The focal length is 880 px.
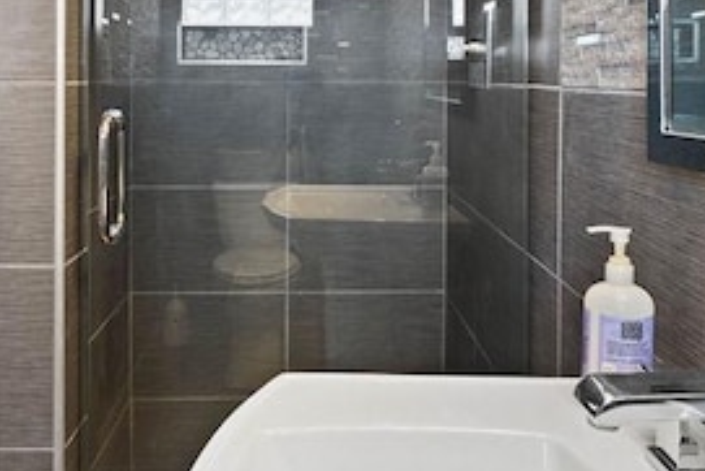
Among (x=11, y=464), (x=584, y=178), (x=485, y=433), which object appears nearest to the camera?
(x=485, y=433)

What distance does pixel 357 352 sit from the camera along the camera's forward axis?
5.77 feet

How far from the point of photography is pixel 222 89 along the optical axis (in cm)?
164

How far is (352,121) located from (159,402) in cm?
64

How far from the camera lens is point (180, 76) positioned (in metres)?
1.63

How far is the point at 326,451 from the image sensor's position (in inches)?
34.7

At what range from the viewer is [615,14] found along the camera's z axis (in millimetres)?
1086

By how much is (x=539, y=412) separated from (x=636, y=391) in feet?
0.87

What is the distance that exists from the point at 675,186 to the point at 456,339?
85 cm

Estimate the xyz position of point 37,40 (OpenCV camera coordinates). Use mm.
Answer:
(-505, -316, 1405)

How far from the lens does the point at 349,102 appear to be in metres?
1.66

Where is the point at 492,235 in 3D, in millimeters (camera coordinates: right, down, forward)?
(263, -4, 1637)

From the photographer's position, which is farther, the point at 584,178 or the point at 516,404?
the point at 584,178

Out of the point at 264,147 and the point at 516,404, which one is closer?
the point at 516,404

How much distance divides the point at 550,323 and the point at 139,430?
2.62 feet

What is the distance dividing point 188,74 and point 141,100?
10 cm

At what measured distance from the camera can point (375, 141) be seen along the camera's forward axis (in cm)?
168

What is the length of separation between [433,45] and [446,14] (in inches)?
2.5

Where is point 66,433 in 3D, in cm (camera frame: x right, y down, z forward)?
(-47, 32, 151)

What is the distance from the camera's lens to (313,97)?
1662 millimetres

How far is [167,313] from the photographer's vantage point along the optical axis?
5.63 ft

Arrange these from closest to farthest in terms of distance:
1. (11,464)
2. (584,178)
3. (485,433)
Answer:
(485,433), (584,178), (11,464)
